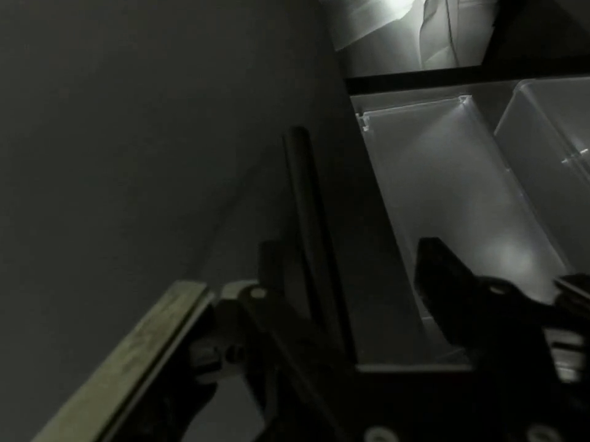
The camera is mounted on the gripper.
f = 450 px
Question: For the surface at [9, 419] and the surface at [452, 59], which is farther from the camera?
Answer: The surface at [452, 59] sits farther back.

Question: How much deeper does the surface at [40, 215] sit in the image than the surface at [275, 277], in meters?
Answer: About 0.073 m.

Question: At what distance from the camera does the surface at [300, 256] appear, in meters?
Answer: Somewhere near 0.160 m.

Question: Give the depth of the surface at [513, 221] relative to the camera. Measure in meters.
Answer: 0.313 m or so.

Question: Camera-to-surface at [519, 244] range, in meters?
Answer: Maybe 0.309 m.

